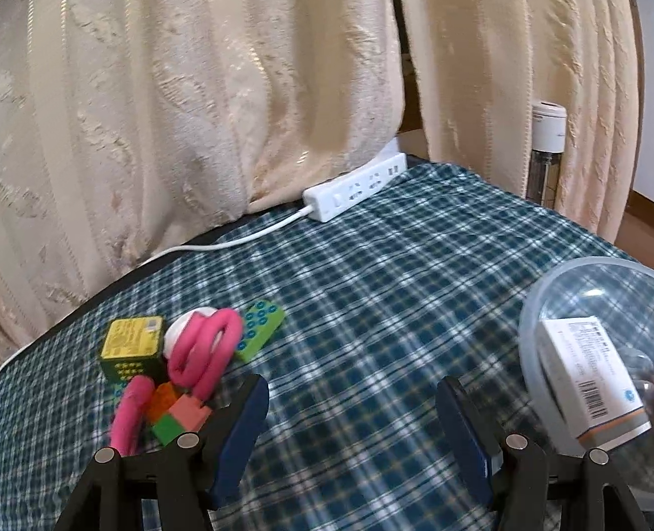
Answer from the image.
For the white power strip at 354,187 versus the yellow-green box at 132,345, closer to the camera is the yellow-green box.
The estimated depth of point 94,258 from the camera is 39.2 centimeters.
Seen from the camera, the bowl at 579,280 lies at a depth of 22.2 centimeters.
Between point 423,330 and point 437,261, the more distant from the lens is point 437,261.
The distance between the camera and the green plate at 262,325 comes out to 25.9 centimeters.
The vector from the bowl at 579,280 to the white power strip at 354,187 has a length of 30.8 centimeters.
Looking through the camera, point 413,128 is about 53.0 centimeters away.
